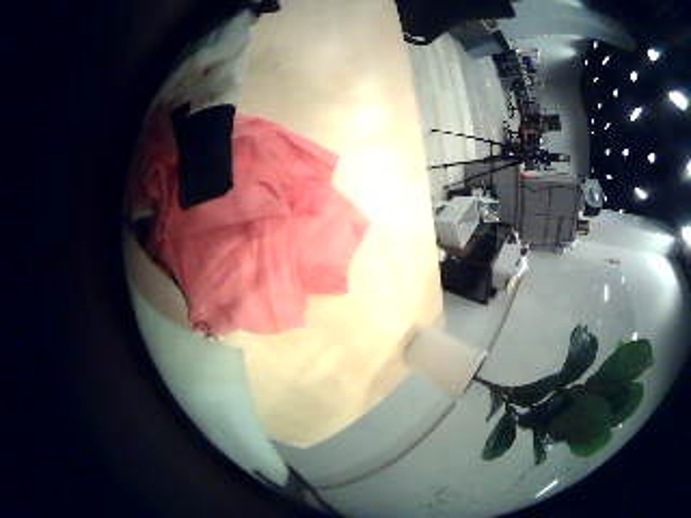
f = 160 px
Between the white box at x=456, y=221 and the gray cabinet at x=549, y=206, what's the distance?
~119.7 centimetres
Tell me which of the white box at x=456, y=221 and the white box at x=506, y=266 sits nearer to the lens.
the white box at x=506, y=266
